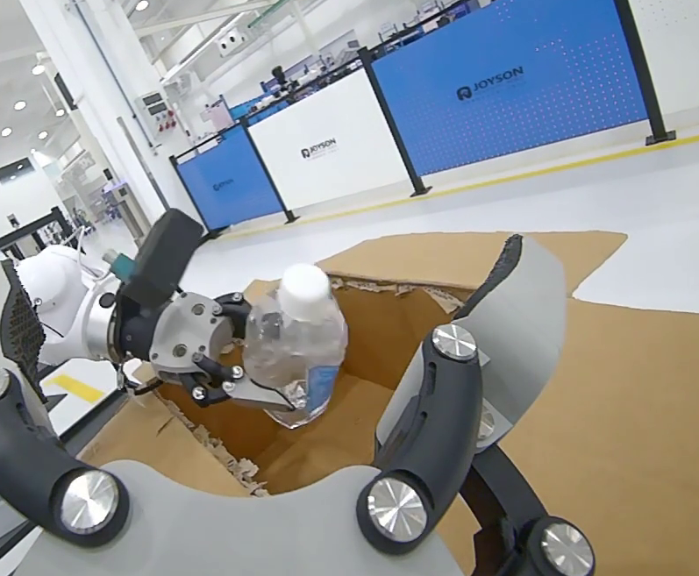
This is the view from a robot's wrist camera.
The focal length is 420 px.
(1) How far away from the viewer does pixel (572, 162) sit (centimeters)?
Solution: 275.2 cm
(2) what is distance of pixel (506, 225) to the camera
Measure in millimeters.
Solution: 2391 mm
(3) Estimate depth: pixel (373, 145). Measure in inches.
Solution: 132.8 in
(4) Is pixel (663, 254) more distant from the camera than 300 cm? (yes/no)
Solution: no
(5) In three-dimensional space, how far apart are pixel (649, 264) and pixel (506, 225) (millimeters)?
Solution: 778 mm
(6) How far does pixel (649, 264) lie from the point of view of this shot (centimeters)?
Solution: 169.6 cm
